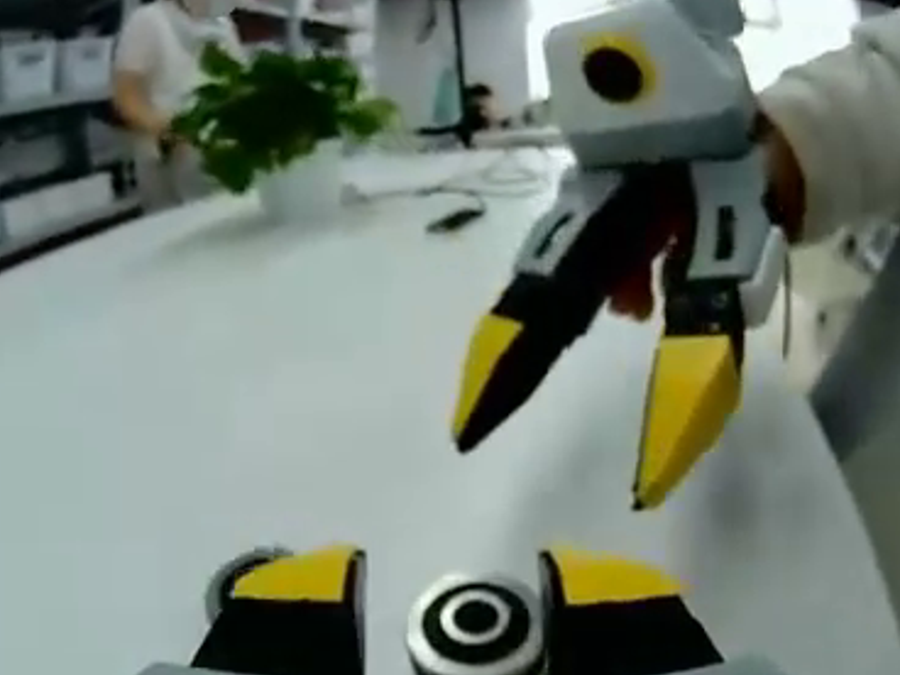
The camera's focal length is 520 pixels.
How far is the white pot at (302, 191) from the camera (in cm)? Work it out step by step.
Physical size ~ 13.9 cm
Edge pixels: (266, 213), (340, 170)
Size in pixels = sqrt((340 - 266)**2 + (213 - 170)**2) = 86 px
Distance from the camera = focal length * physical size / size in pixels = 520 * 13.9 / 86 = 84.0 cm
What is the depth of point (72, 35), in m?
1.99
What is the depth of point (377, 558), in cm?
17.8
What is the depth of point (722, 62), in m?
0.15
